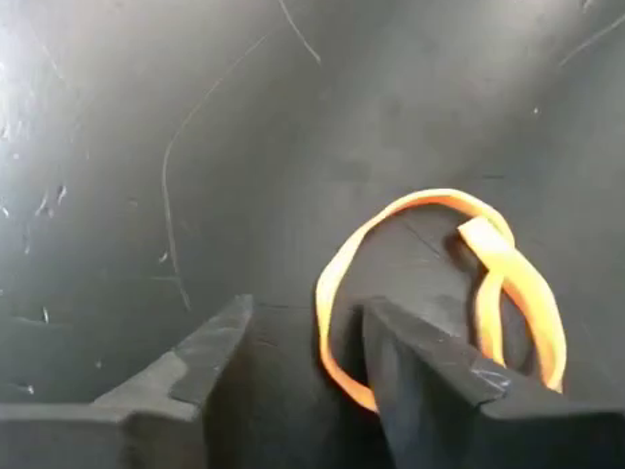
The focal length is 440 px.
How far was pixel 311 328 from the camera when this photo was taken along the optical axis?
0.106 m

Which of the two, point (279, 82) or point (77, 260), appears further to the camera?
point (279, 82)

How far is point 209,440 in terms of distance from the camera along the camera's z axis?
0.059 meters

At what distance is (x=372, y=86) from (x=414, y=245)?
0.159 ft

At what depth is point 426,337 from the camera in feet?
0.271

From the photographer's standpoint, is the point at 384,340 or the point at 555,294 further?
the point at 555,294

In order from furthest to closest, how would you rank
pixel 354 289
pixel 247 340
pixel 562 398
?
pixel 354 289 → pixel 247 340 → pixel 562 398

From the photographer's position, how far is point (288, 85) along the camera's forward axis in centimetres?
12.7

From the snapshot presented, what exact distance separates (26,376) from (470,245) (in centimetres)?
11.3

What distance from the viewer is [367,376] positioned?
0.343 feet

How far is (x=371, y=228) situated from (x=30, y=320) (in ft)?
0.289

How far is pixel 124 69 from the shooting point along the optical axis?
124 mm

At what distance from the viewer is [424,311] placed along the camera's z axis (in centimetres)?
11.0

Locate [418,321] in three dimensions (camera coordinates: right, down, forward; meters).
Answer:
(0.022, 0.018, 0.092)

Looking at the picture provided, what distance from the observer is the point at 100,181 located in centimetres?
11.2

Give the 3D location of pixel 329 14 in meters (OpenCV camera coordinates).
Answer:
(0.005, -0.068, 0.136)
